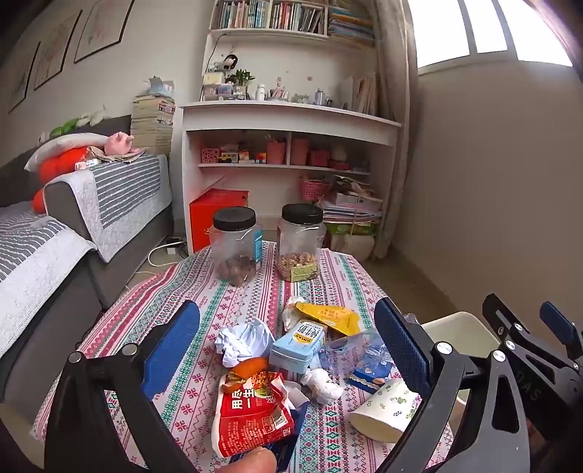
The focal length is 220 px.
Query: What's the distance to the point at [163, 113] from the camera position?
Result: Around 0.895 metres
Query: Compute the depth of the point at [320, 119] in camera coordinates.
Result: Around 0.788 metres
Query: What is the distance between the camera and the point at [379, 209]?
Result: Around 0.998 metres
